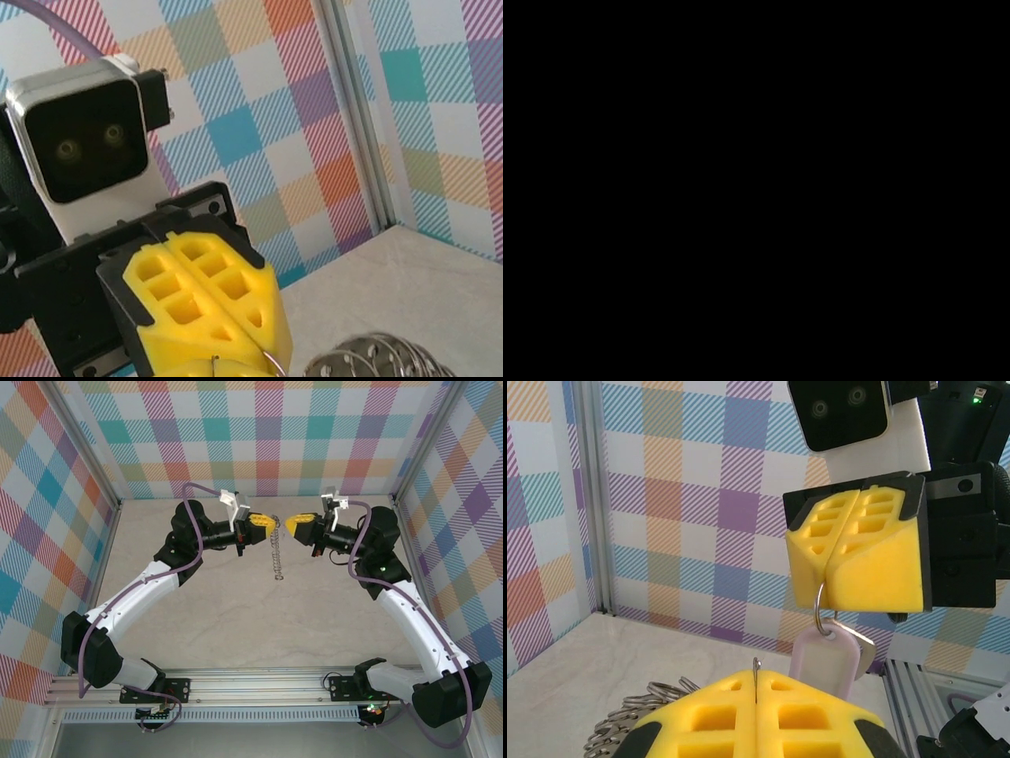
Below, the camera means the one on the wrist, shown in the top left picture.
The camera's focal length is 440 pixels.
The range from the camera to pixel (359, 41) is 821 mm.
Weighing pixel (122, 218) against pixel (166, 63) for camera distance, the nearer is pixel (122, 218).
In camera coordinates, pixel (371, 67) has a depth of 827 mm.
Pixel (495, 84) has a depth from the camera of 624 mm.
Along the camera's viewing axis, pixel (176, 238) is 161 mm out.
